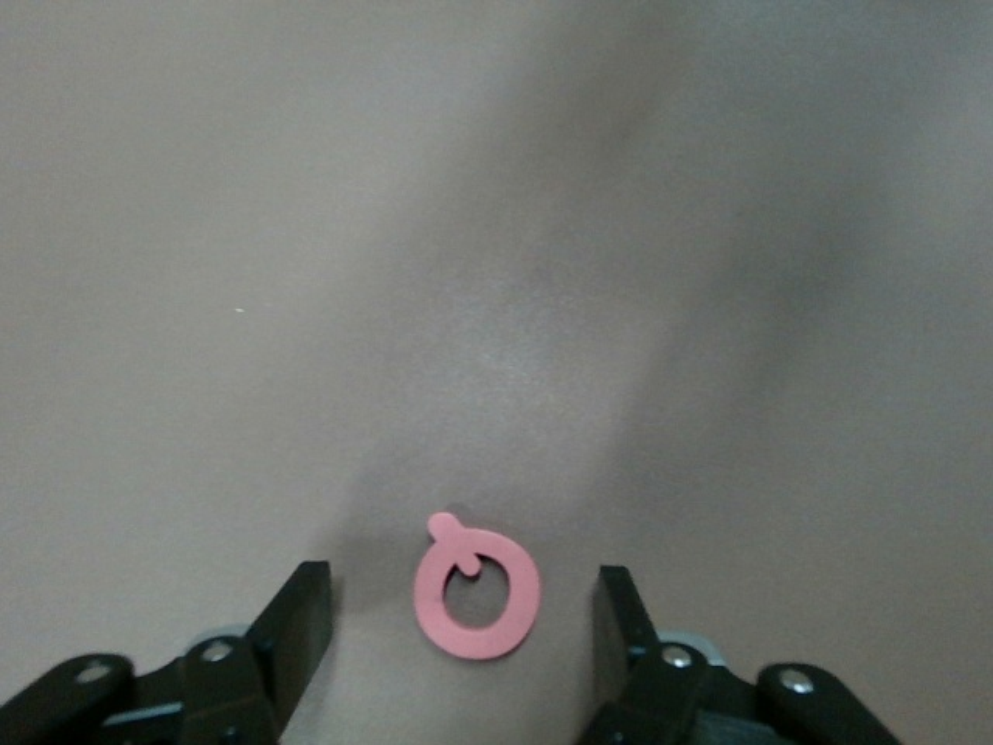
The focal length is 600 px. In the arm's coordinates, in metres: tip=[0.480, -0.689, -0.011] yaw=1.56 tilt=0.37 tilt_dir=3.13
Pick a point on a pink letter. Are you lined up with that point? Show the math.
Pink letter: pixel (477, 587)
Where the gripper would land: (463, 606)
Gap right in the picture ≈ 0.004 m
Gap up in the picture ≈ 0.005 m
Picture right, in the arm's axes = (cos(yaw), sin(yaw)) = (cos(1.56), sin(1.56)) = (0.011, 1.000)
Picture up, in the arm's axes = (-sin(yaw), cos(yaw)) = (-1.000, 0.011)
Move = gap right * picture right + gap up * picture up = 0.004 * (0.011, 1.000) + 0.005 * (-1.000, 0.011) = (-0.005, 0.004) m
Target = tip + move = (0.480, -0.689) + (-0.005, 0.004) = (0.475, -0.685) m
Length of the move = sqrt((-0.005)^2 + 0.004^2) = 0.006 m
Lined up (within 0.02 m)? 0.006 < 0.02, so yes
